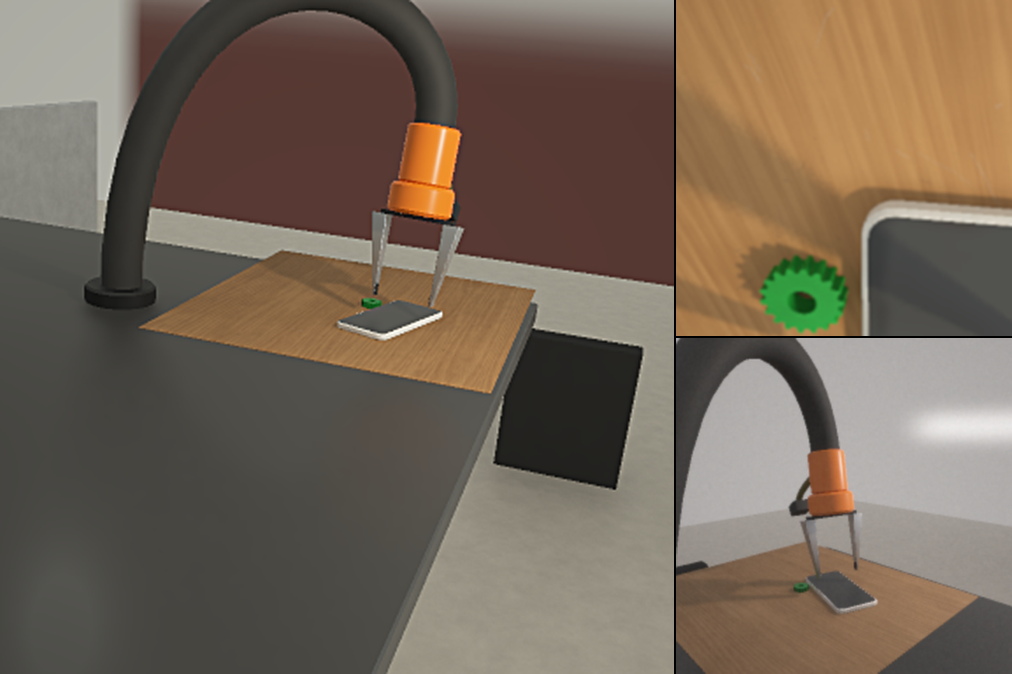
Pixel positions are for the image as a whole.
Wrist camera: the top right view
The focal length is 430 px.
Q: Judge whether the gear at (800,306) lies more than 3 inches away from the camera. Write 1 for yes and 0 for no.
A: 1
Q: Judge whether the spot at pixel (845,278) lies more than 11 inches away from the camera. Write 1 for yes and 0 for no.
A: 0
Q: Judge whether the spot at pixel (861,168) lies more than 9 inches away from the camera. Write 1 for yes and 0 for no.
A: 0
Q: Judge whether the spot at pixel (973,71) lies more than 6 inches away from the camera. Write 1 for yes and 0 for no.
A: 0
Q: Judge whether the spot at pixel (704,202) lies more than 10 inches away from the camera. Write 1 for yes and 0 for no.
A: 0
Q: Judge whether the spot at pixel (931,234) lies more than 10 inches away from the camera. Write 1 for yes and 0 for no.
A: 0
